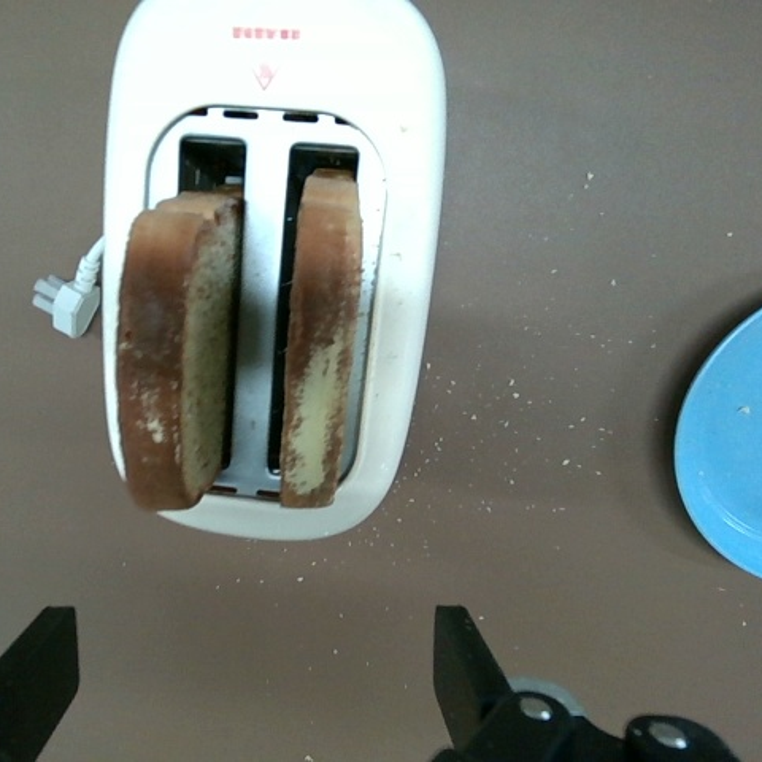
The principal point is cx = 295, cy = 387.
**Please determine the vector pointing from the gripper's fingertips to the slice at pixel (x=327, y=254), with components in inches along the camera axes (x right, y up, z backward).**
(0.7, 3.8, 0.0)

